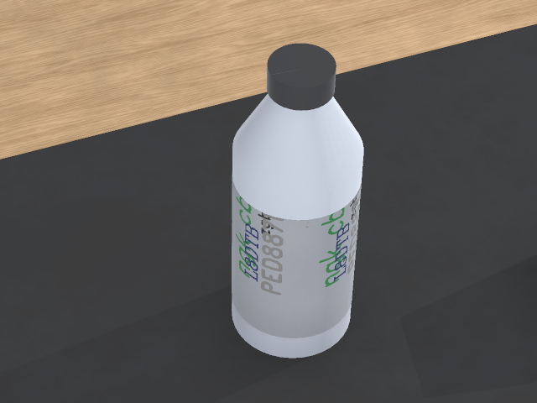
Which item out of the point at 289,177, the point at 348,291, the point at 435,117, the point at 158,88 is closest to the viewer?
the point at 289,177

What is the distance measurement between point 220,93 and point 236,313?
3.623ft

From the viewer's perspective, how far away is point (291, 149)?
702mm

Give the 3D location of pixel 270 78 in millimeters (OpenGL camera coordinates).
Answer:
(1, 53, -691)

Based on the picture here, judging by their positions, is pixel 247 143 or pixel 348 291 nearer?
pixel 247 143

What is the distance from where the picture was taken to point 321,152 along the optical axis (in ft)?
2.312

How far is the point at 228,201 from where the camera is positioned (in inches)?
34.03

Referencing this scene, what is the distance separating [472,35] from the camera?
1966 mm

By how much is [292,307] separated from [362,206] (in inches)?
4.70

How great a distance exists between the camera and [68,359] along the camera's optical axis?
2.573 ft

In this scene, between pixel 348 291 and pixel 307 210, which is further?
pixel 348 291

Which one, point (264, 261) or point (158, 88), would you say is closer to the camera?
point (264, 261)

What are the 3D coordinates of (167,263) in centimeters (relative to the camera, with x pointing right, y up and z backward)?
(-5.2, -3.2, -83.1)

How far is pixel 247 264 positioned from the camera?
2.474ft

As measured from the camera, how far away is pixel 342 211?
72.7 cm

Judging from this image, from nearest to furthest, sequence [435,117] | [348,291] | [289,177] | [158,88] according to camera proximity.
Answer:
1. [289,177]
2. [348,291]
3. [435,117]
4. [158,88]

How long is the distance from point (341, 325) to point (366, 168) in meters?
0.124

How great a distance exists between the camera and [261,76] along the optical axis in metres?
1.904

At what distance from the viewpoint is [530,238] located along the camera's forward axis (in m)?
0.849

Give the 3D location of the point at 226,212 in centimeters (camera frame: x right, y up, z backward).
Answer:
(-2.2, -0.6, -85.8)

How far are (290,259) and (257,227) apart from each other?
0.022 metres

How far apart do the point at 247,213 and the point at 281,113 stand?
56 mm

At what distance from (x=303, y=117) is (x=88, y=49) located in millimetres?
1266
